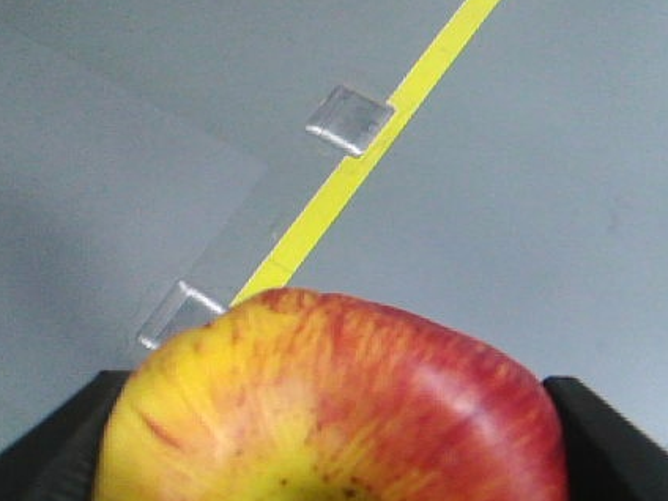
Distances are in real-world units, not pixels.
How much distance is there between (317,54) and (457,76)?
0.265 meters

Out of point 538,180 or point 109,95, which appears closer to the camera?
point 538,180

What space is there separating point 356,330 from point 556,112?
1.278 m

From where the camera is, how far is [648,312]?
112.9 cm

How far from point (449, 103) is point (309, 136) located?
0.251 meters

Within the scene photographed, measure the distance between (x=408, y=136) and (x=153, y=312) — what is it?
51.7 cm

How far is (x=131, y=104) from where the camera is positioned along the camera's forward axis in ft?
4.743

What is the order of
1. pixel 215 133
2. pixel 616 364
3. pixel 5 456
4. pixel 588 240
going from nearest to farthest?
pixel 5 456
pixel 616 364
pixel 588 240
pixel 215 133

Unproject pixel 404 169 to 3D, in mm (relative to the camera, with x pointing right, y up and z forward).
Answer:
(118, 137, 1298)

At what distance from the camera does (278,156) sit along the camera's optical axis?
4.415 ft

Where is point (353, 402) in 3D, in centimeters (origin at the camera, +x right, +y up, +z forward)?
(0.3, -1.9, 9.8)

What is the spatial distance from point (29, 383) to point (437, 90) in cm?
82.9

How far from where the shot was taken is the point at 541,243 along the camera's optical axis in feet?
3.939

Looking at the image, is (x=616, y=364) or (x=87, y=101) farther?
(x=87, y=101)

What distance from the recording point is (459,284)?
119.0 cm

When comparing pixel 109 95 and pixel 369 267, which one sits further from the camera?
pixel 109 95

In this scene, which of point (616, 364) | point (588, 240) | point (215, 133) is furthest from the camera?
point (215, 133)

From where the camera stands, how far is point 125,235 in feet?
4.329

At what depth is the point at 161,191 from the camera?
135.0cm

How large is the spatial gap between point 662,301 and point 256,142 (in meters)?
0.709

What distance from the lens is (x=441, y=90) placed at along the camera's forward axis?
135.9cm

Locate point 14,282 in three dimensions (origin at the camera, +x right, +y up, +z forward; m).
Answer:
(-0.529, -0.053, 1.308)

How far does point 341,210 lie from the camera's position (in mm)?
1280
